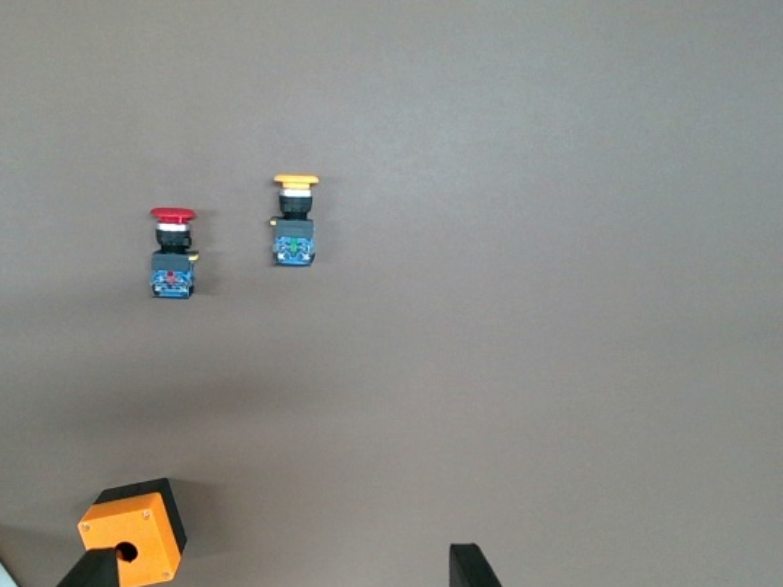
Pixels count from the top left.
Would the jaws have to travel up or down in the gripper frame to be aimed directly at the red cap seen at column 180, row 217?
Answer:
up
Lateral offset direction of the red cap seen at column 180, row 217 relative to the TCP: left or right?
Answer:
left
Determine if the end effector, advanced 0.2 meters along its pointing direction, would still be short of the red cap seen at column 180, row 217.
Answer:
yes
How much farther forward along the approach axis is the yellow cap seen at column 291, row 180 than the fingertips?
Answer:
33.4 centimeters
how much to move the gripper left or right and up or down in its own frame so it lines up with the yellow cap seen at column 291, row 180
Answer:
1.2 centimeters to the left / 16.7 centimeters up
